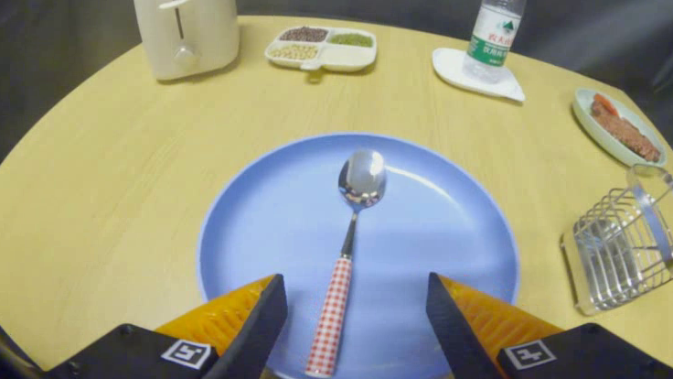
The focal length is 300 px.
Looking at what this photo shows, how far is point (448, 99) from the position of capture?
33.6 centimetres

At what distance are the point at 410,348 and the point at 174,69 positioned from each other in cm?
42.6

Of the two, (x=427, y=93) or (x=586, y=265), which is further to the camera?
(x=427, y=93)

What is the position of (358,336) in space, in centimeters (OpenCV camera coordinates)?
(1.1, 10.3, 16.2)

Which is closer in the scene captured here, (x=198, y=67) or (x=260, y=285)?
(x=260, y=285)

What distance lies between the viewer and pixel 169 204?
0.228 metres

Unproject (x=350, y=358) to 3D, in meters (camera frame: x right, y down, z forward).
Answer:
(0.005, 0.115, 0.150)

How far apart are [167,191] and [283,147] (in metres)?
0.115

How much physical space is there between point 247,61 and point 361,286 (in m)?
0.367

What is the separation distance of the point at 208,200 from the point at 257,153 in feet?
0.221

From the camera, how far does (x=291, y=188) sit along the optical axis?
0.230m

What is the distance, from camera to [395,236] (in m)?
0.208

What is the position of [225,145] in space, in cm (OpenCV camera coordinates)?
(-10.7, -4.6, 27.1)

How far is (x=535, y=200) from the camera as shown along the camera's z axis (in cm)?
23.8

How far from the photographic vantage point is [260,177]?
0.735 feet

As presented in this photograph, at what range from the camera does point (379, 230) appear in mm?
211

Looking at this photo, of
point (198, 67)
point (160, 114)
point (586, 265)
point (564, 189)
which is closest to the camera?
point (586, 265)

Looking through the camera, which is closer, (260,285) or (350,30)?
(260,285)

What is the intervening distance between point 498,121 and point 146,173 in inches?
15.42

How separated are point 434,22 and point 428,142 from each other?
443 millimetres

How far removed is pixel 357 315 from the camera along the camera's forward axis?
0.172 m

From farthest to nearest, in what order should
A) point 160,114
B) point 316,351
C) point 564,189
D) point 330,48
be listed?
point 330,48 > point 160,114 > point 564,189 > point 316,351

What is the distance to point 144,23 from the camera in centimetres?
25.9
